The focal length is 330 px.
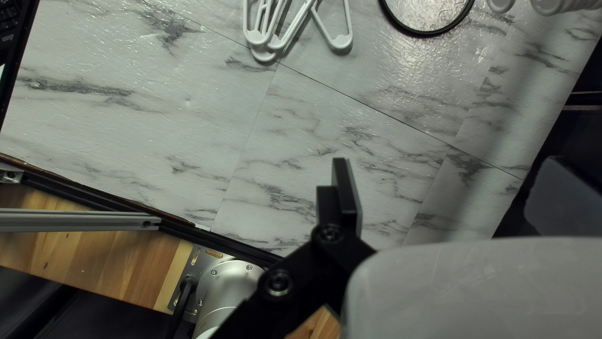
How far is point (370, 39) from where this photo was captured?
501mm

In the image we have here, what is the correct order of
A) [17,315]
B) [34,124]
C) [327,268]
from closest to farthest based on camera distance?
1. [327,268]
2. [34,124]
3. [17,315]

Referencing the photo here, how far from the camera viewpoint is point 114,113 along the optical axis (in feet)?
1.548

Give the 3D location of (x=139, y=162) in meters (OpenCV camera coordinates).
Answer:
(-0.240, -0.016, 0.491)

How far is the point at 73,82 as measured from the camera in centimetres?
45.6

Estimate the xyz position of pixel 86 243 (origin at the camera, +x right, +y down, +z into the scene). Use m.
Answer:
(-0.329, 0.107, 0.507)

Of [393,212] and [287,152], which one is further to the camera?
[393,212]

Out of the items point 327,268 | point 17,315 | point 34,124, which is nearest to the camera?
point 327,268

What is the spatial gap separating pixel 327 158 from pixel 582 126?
0.512m

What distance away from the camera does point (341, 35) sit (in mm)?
488

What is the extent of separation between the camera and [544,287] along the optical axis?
66 millimetres

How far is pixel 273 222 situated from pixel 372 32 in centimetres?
33.0

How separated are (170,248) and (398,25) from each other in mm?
490

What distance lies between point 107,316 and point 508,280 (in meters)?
0.639

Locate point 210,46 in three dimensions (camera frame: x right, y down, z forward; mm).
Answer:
(-130, -179, 471)

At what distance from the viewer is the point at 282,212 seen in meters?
0.538

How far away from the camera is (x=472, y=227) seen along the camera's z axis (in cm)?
59.5

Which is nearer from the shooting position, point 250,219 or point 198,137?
point 198,137

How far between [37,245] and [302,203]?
0.403 metres

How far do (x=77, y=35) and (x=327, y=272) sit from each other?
51.0 centimetres

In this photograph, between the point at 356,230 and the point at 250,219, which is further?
the point at 250,219

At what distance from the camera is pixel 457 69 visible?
529 mm

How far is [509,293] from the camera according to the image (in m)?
0.065
